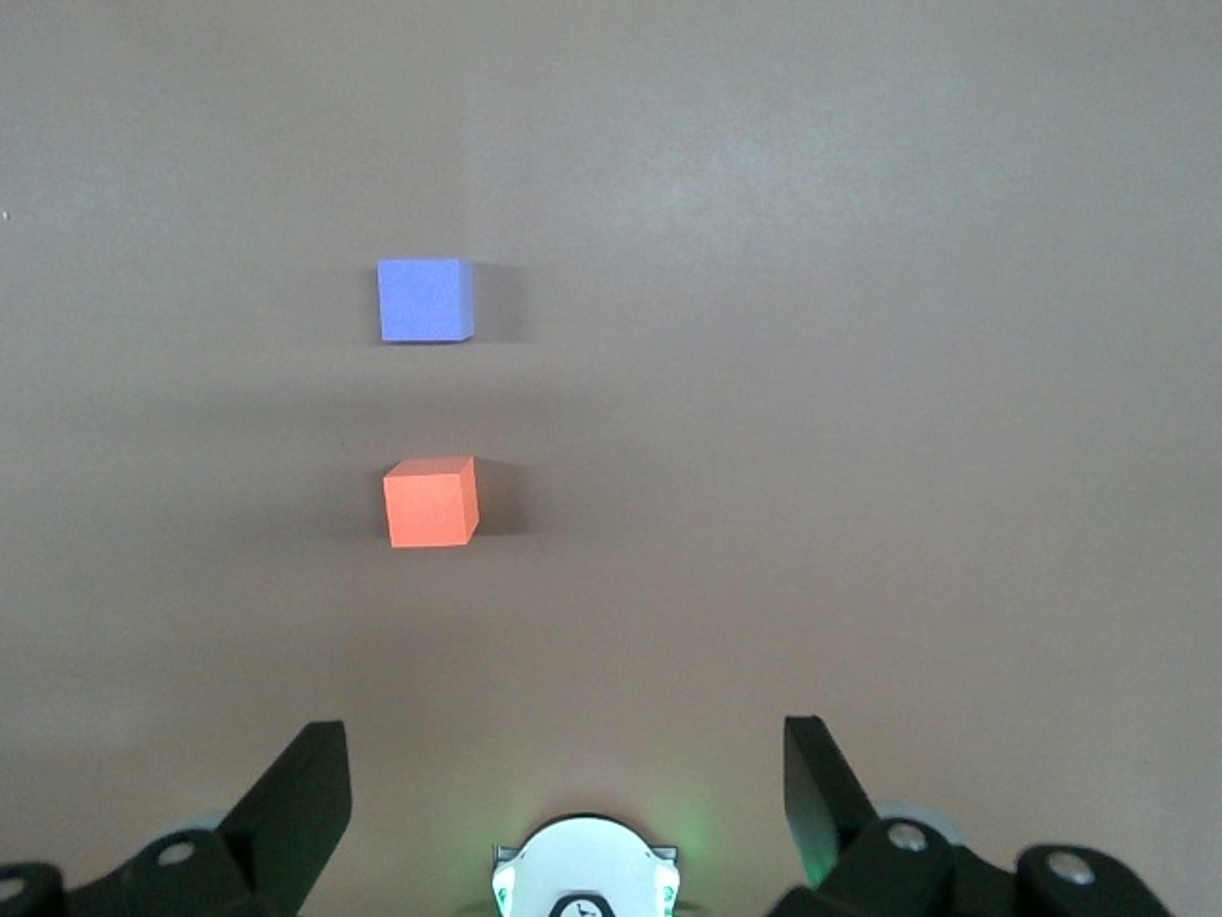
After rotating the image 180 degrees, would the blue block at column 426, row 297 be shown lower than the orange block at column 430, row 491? yes
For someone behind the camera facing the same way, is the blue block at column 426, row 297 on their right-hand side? no
